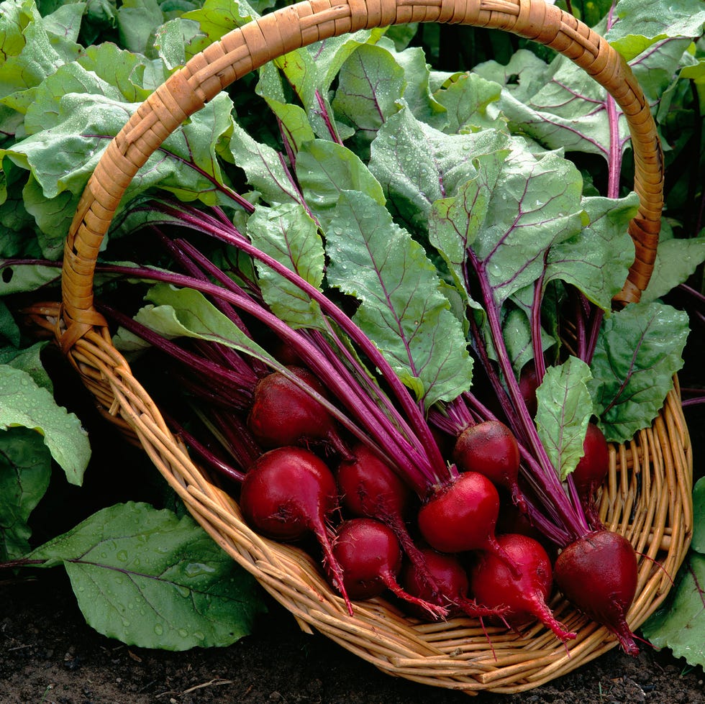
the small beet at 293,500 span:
0.10 meters
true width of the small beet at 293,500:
0.05 meters
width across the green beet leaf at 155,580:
0.08 meters
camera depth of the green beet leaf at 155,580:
0.66 meters
